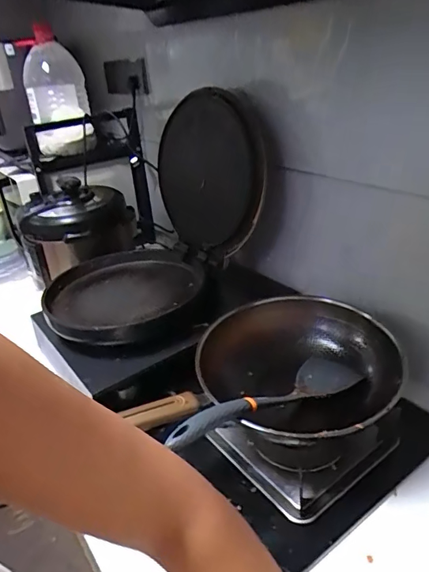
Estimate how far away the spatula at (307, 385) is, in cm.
63.7
